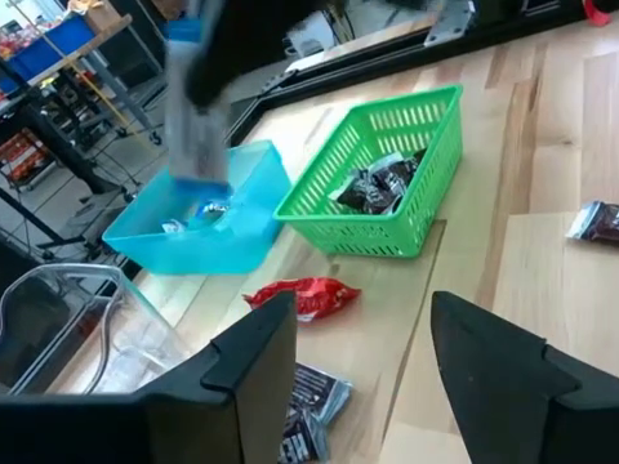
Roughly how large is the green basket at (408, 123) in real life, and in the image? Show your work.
Actual span ≈ 16.5 cm
Opposite edges: (333, 252), (450, 86)
Span in the image = √((450 − 333)² + (252 − 86)²) = 203 px
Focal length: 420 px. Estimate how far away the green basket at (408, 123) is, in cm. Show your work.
Depth = focal length × actual span / span in the image = 420 × 16.5 / 203 = 34.1 cm
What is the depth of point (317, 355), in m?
0.283
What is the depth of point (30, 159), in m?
4.233
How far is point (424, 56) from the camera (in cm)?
51.5
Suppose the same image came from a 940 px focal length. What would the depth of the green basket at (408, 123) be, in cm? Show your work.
Depth = focal length × actual span / span in the image = 940 × 16.5 / 203 = 76.4 cm
